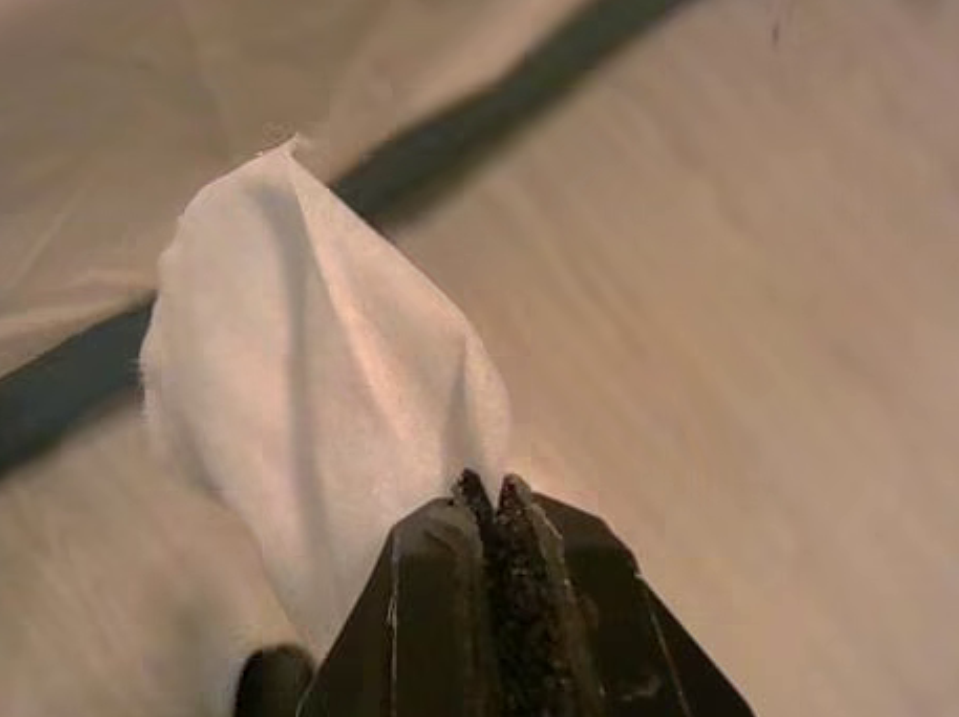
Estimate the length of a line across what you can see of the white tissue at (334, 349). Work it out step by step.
Physical size ≈ 4.8 cm
Opposite edges: (200, 483), (416, 269)
Size in the image = √((416 - 200)² + (483 - 269)²) = 304 px
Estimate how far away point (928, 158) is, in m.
0.840
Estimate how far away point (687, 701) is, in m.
0.065
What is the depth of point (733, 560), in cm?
70.6
